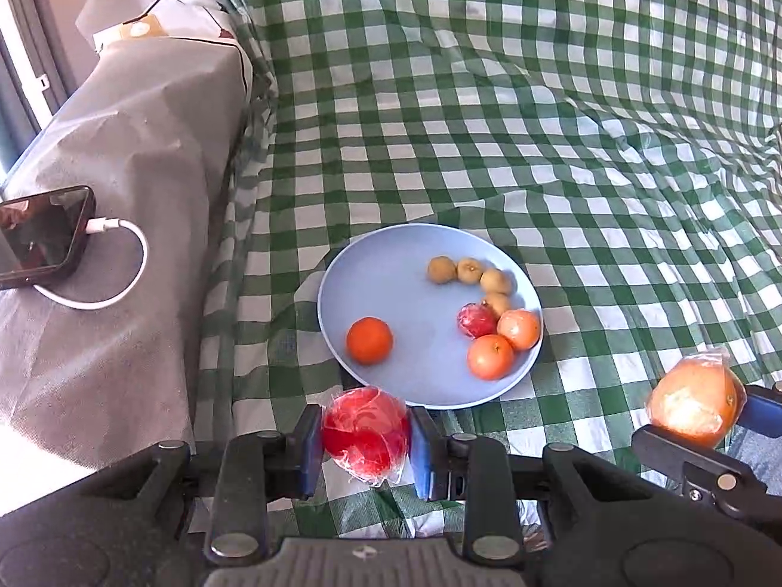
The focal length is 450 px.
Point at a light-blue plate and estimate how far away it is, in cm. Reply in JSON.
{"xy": [379, 274], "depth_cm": 40.1}
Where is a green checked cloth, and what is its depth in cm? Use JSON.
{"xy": [597, 94], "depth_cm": 59.8}
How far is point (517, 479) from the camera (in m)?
0.091
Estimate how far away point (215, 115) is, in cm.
40.9
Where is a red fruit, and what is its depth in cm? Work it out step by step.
Pixel: (475, 320)
Opposite edges: (458, 325), (494, 314)
Apparent size = √((494 - 458)² + (325 - 314)²) = 38 px
Physical size ≈ 3.1 cm
Distance from the camera = focal length × physical size / apparent size = 450 × 3.1 / 38 = 36.7 cm
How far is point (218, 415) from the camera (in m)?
0.298
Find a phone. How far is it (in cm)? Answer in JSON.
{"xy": [30, 239], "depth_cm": 21.5}
